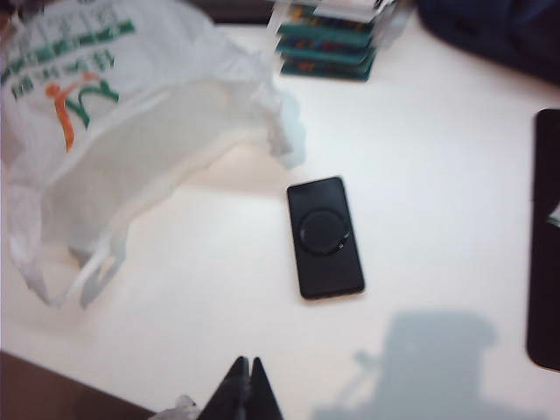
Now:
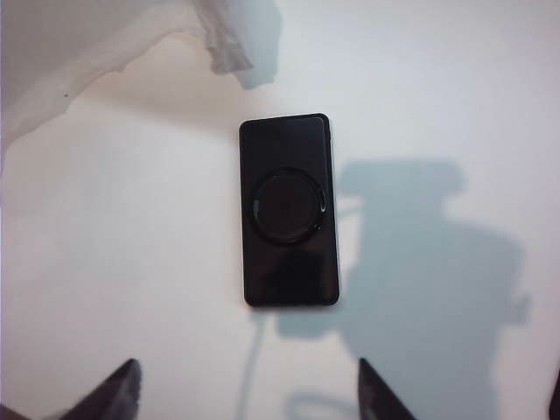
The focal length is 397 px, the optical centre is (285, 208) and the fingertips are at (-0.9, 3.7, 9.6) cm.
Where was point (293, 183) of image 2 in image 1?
[324, 216]
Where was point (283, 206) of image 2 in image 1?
[320, 231]
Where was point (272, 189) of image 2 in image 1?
[312, 222]
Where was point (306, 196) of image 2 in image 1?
[334, 222]
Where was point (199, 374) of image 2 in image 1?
[271, 353]
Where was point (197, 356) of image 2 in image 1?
[268, 340]
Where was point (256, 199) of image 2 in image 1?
[302, 229]
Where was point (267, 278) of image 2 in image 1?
[314, 277]
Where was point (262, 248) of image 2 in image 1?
[310, 259]
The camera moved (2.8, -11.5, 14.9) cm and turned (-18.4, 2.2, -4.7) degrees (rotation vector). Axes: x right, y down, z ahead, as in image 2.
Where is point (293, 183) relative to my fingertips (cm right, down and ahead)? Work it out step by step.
In image 1: (324, 216)
Lens distortion: small
Corrected for the turn = (324, 216) rotated by (18.4, -2.2, 4.7) degrees = (315, 88)
Disparity in y = 88 − 183 = -95 px
Pixels from centre = 88 − 208 = -120 px
Depth = (focal length × move down − pixels from centre × move ahead) / disparity = (397 × (-11.5) − (-120) × 14.9) / (-95) = (-4565.5 − (-1788)) / (-95) = -2777.5 / (-95) = 29.2 cm
Right of the camera = (x − centre x) × depth / focal length = (293 − 285) × 29.2 / 397 = 0.6 cm
Down from the camera = (y − centre y) × depth / focal length = (183 − 208) × 29.2 / 397 = -1.8 cm
From the fingertips = (right, down, depth) − fingertips = (0.6, -1.8, 29.2) − (-0.9, 3.7, 9.6) = (1.5, -5.5, 19.6) cm
Between the fingers? no
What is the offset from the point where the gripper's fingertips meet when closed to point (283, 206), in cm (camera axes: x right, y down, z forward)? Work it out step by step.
In image 1: (320, 231)
Lens distortion: small
Corrected for the turn = (320, 231) rotated by (18.4, -2.2, 4.7) degrees = (309, 104)
Disparity in y = 104 − 206 = -102 px
Pixels from centre = 104 − 208 = -104 px
Depth = (focal length × move down − pixels from centre × move ahead) / disparity = (397 × (-11.5) − (-104) × 14.9) / (-102) = (-4565.5 − (-1549.6)) / (-102) = -3015.9 / (-102) = 29.6 cm
Right of the camera = (x − centre x) × depth / focal length = (283 − 285) × 29.6 / 397 = -0.1 cm
Down from the camera = (y − centre y) × depth / focal length = (206 − 208) × 29.6 / 397 = -0.1 cm
From the fingertips = (right, down, depth) − fingertips = (-0.1, -0.1, 29.6) − (-0.9, 3.7, 9.6) = (0.8, -3.8, 20.0) cm
Between the fingers? no
